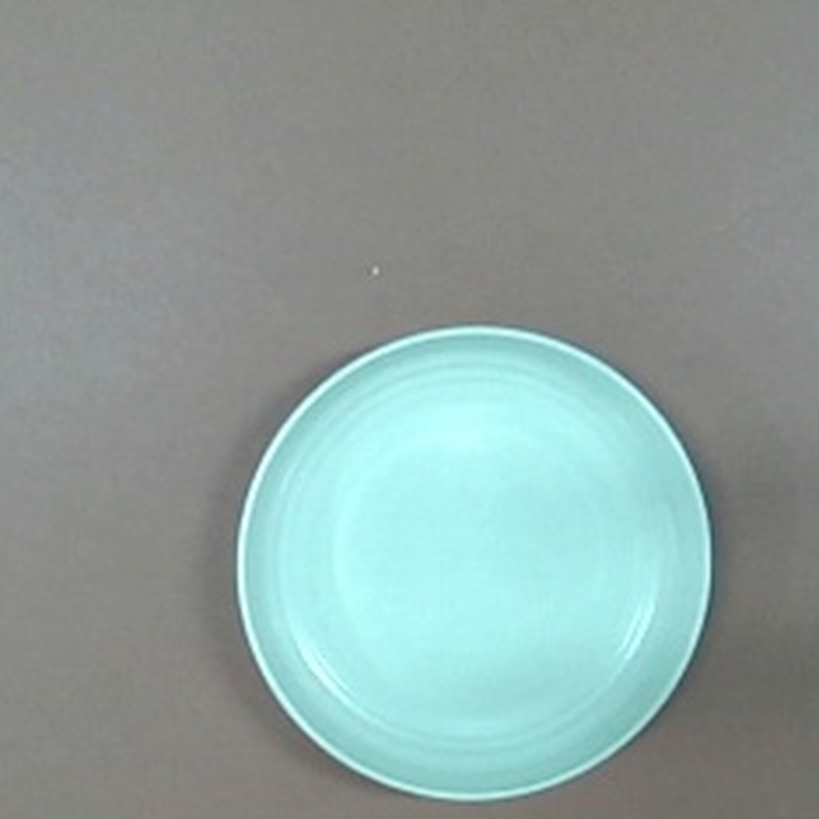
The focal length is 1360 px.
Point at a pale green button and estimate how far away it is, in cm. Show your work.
Pixel: (474, 540)
Endpoints: (239, 565), (708, 565)
Size in pixels = 708 - 239 = 469 px
Actual size ≈ 18.0 cm
Distance from the camera = focal length * actual size / size in pixels = 1360 * 18.0 / 469 = 52.2 cm
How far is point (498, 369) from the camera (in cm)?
51.9
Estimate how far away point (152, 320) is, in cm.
52.2
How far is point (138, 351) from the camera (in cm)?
52.4
